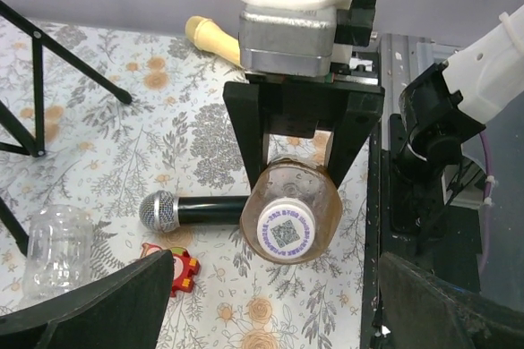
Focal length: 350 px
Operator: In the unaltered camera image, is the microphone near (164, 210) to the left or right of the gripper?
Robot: left
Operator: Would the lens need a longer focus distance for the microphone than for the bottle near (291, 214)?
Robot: yes
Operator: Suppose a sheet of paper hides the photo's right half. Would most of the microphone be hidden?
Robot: no
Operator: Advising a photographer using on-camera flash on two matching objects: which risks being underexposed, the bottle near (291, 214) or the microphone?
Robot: the microphone
